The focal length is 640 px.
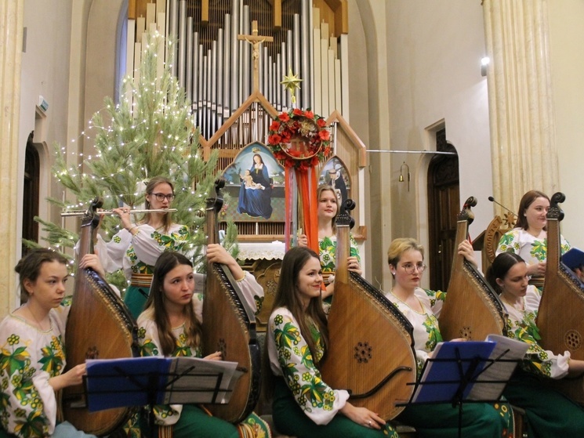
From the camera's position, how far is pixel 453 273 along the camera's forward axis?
3.60m

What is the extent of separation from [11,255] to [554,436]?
4020 mm

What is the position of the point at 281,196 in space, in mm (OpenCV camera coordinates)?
(-128, -285, 8047)

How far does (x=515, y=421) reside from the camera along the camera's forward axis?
3.64 metres

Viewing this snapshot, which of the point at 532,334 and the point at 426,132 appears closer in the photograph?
the point at 532,334

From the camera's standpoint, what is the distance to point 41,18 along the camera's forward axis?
7.35 meters

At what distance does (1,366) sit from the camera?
2634 millimetres

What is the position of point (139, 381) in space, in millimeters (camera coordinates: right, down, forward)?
(-589, 632, 2491)

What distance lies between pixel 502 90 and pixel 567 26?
1.00m

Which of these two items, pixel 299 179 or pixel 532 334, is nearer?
pixel 532 334

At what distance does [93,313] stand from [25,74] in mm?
4672

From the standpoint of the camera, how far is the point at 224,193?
757 centimetres

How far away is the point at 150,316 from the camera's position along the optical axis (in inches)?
119

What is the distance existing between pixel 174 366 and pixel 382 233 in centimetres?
761

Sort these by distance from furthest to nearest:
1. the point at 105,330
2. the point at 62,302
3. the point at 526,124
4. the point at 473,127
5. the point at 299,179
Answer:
1. the point at 473,127
2. the point at 526,124
3. the point at 299,179
4. the point at 62,302
5. the point at 105,330

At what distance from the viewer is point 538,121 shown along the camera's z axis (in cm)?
634

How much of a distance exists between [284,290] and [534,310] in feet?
5.53

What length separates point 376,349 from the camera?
3.02 m

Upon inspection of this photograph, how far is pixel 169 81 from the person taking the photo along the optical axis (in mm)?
6837

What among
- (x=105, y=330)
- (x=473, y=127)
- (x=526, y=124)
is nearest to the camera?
(x=105, y=330)

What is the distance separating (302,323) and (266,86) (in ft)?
23.3

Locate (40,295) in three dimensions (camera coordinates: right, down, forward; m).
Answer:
(-1.10, 0.33, 2.80)
